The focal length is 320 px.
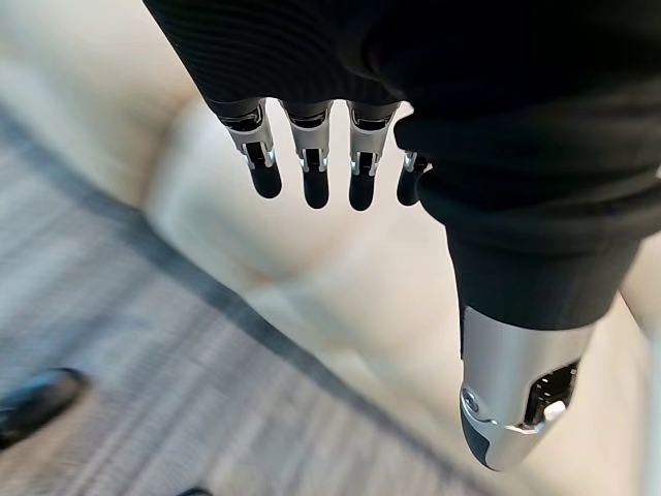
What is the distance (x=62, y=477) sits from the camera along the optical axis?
1.507 feet

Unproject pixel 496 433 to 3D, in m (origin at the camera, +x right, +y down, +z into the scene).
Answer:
(0.038, 0.040, 0.078)

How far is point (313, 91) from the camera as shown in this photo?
0.082 meters

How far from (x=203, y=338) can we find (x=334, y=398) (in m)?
0.330

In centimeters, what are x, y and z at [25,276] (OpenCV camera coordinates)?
(-46.7, 1.6, 48.1)

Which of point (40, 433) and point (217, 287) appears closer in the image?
point (40, 433)

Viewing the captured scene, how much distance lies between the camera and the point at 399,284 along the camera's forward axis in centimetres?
37.7

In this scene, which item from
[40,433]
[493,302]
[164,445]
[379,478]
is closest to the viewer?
[493,302]

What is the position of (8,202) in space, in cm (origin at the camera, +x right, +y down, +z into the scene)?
(-50.2, -9.8, 48.9)

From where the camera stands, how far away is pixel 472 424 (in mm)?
82

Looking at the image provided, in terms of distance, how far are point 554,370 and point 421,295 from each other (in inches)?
13.08

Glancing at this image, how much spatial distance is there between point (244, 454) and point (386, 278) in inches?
19.01

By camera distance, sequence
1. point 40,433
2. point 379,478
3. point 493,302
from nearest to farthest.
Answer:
point 493,302, point 40,433, point 379,478

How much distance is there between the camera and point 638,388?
81.7 cm

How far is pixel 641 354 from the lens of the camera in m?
0.860

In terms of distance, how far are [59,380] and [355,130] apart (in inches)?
23.02

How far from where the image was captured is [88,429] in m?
0.487

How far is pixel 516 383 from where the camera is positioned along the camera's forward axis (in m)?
0.069

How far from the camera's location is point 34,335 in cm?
47.2

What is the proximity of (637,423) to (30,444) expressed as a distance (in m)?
1.215

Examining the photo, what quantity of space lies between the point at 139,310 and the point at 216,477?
1.075 feet

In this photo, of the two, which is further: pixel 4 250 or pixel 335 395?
pixel 335 395

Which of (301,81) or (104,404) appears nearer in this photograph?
(301,81)
